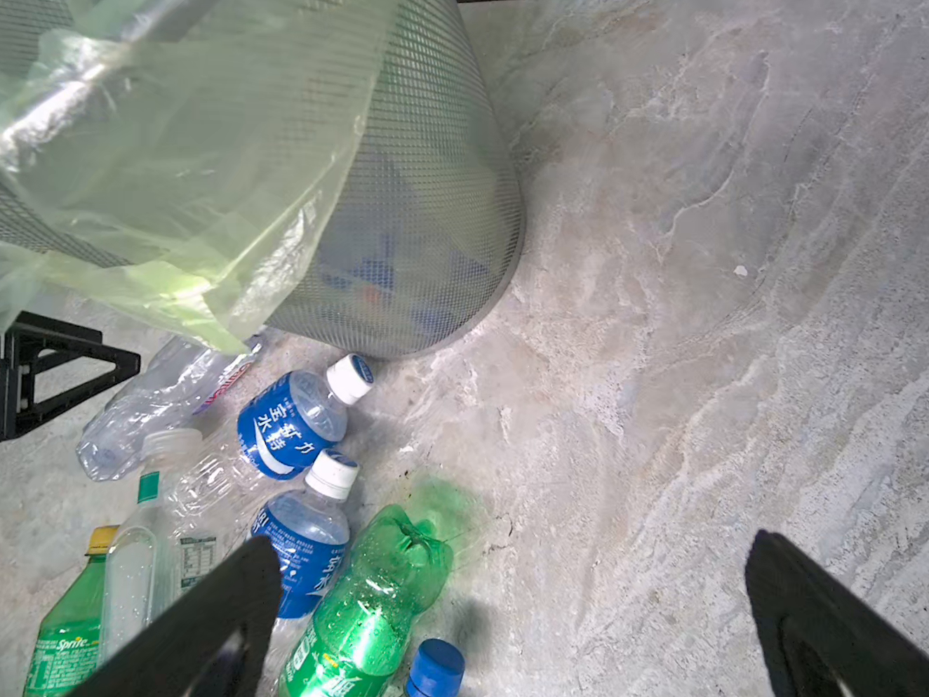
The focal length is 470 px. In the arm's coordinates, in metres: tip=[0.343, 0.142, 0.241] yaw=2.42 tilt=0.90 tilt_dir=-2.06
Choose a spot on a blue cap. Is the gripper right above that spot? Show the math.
Blue cap: pixel (438, 664)
Where the gripper would land: (605, 521)
Offset right in the image ≈ -0.097 m
Offset up in the image ≈ -0.068 m
Image right, in the arm's axes = (cos(yaw), sin(yaw)) = (cos(2.42), sin(2.42)) = (-0.751, 0.661)
Image up, in the arm's axes = (-sin(yaw), cos(yaw)) = (-0.661, -0.751)
Move = offset right * image right + offset up * image up = -0.097 * (-0.751, 0.661) + (-0.068) * (-0.661, -0.751) = (0.118, -0.013) m
Target = tip + move = (0.343, 0.142) + (0.118, -0.013) = (0.461, 0.129) m
Length of the move = sqrt(0.118^2 + (-0.013)^2) = 0.119 m
Lined up (within 0.02 m)? 0.119 >= 0.02, so no
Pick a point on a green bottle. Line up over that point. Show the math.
Green bottle: pixel (344, 661)
Where the gripper would land: (605, 521)
Offset right in the image ≈ -0.147 m
Offset up in the image ≈ -0.066 m
Image right, in the arm's axes = (cos(yaw), sin(yaw)) = (cos(2.42), sin(2.42)) = (-0.751, 0.661)
Image up, in the arm's axes = (-sin(yaw), cos(yaw)) = (-0.661, -0.751)
Move = offset right * image right + offset up * image up = -0.147 * (-0.751, 0.661) + (-0.066) * (-0.661, -0.751) = (0.154, -0.048) m
Target = tip + move = (0.343, 0.142) + (0.154, -0.048) = (0.497, 0.094) m
Length of the move = sqrt(0.154^2 + (-0.048)^2) = 0.161 m
Lined up to begin with (within 0.02 m)? 0.161 >= 0.02, so no
